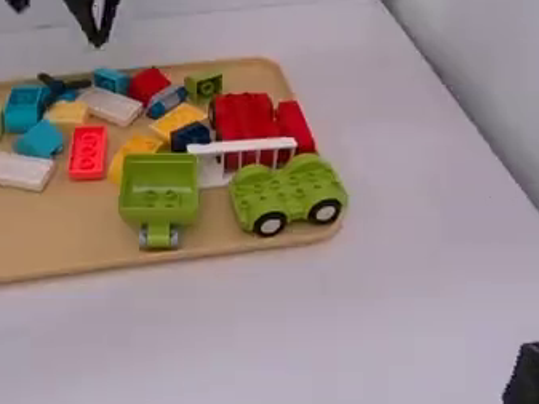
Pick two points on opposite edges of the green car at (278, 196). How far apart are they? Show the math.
Actual size ≈ 9.1 cm
Endpoints: (234, 206), (339, 183)
Size in the image = √((339 - 234)² + (206 - 183)²) = 107 px
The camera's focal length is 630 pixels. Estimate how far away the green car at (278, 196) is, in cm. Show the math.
Distance = focal length × actual size / size in the image = 630 × 9.1 / 107 = 53.6 cm
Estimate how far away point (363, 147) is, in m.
0.615
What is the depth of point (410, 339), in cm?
45.8
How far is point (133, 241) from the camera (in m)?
0.523
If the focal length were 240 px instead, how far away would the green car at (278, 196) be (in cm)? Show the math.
Distance = focal length × actual size / size in the image = 240 × 9.1 / 107 = 20.4 cm
